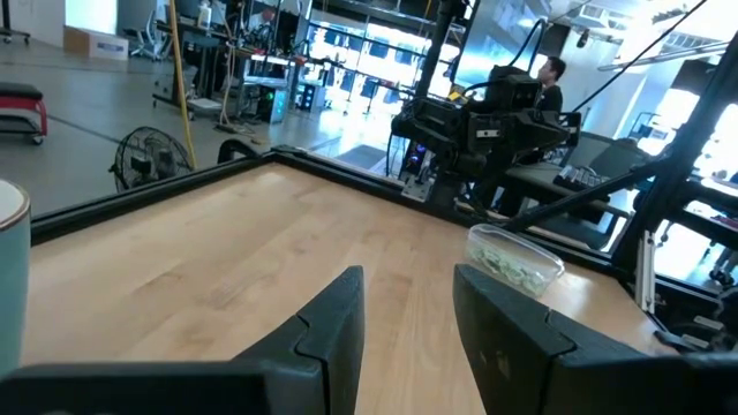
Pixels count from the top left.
The axial distance from the jaws to the light blue cup seen at column 14, row 197 is 0.101 m.
The arm's lateral step to align the jaws with the light blue cup seen at column 14, row 197 is 0.212 m left.
